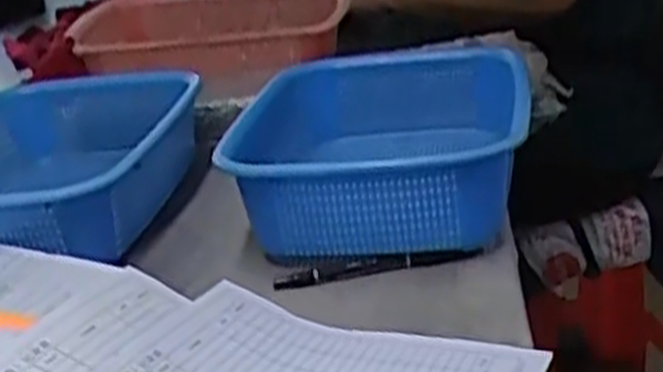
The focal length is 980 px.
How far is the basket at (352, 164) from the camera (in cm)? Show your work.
Opposite edges: (212, 158), (527, 136)
Actual size: about 23.7 cm
Size in pixels = sqrt((527 - 212)^2 + (158 - 136)^2) = 316 px
Distance = focal length * actual size / size in pixels = 980 * 23.7 / 316 = 73.5 cm
